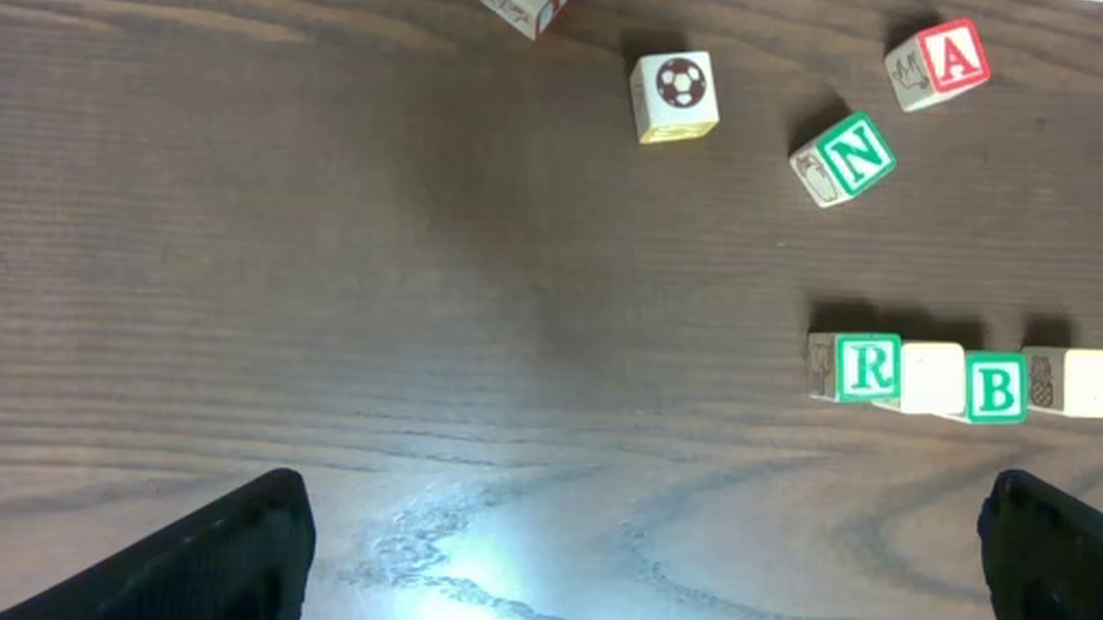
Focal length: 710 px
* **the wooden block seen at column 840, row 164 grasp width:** 4.0 centimetres
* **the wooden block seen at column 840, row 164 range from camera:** 30.4 centimetres
